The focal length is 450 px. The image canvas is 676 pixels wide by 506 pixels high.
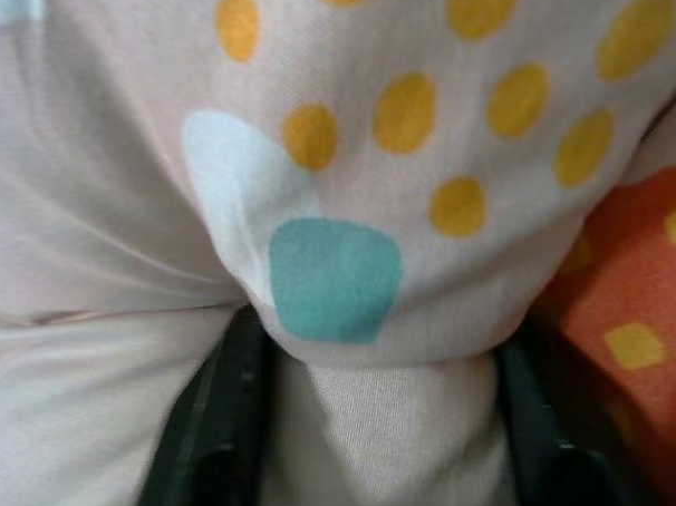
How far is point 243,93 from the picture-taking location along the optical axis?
58mm

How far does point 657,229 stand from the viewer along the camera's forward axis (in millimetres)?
75

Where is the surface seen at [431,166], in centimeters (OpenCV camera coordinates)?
(1.3, -1.2, 6.2)

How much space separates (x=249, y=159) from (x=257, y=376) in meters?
0.039

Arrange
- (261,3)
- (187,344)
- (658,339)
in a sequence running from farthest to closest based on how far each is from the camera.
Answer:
(187,344)
(658,339)
(261,3)

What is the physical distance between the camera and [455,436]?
7.7cm

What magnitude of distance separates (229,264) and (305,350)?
1.9 centimetres

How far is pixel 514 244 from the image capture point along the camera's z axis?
71mm

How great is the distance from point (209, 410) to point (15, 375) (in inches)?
2.40

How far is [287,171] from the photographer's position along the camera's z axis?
59 mm

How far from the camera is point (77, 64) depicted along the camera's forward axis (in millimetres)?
63

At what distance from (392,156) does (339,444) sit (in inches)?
2.05

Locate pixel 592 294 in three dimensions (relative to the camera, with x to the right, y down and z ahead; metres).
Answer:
(0.044, 0.007, 0.078)

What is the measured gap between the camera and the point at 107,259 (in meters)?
0.084

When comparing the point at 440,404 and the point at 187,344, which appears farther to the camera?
the point at 187,344

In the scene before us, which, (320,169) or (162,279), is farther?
(162,279)

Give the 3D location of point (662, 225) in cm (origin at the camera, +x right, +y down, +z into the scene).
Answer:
(5.4, -0.5, 7.5)

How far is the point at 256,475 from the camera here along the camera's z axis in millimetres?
80

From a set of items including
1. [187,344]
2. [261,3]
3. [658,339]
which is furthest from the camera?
[187,344]

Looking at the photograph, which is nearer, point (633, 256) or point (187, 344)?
point (633, 256)

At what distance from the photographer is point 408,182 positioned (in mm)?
65
